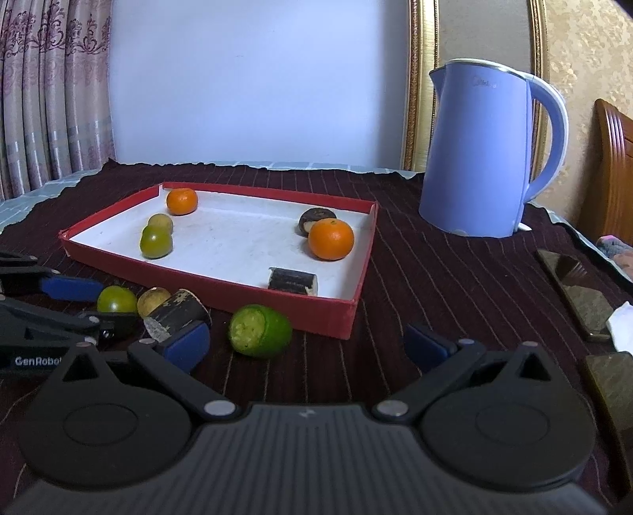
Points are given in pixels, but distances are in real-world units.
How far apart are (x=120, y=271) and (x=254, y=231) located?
0.504ft

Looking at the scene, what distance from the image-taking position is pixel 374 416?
5.6 cm

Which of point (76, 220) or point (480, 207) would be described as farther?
point (76, 220)

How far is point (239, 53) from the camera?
793 millimetres

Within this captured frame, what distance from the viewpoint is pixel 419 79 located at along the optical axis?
61.7 centimetres

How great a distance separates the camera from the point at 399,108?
764 mm

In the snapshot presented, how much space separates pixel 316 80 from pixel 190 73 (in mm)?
465

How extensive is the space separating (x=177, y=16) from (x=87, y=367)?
121.8 cm

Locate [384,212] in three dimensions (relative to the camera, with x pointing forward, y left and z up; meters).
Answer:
(0.387, -0.104, 0.054)

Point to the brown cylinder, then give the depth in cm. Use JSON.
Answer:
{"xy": [178, 315], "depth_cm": 16.7}

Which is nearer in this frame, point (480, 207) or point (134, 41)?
point (480, 207)

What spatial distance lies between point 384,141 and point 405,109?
14.3 cm

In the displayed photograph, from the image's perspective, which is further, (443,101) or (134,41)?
(134,41)

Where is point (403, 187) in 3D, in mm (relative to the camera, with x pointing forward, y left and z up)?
(509, -176, 118)

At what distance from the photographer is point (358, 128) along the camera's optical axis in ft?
2.717

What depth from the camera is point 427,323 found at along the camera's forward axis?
0.655ft

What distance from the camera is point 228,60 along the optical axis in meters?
0.812

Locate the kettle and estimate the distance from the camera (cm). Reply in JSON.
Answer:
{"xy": [481, 153], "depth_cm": 29.6}

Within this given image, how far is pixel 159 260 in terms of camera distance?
0.269m
